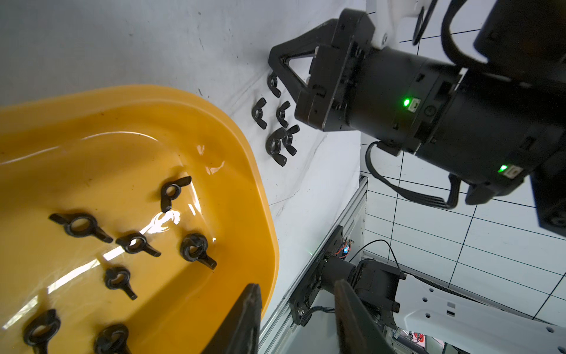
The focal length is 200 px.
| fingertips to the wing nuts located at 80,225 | left 4 inches / up 1 inch / forward 1 inch |
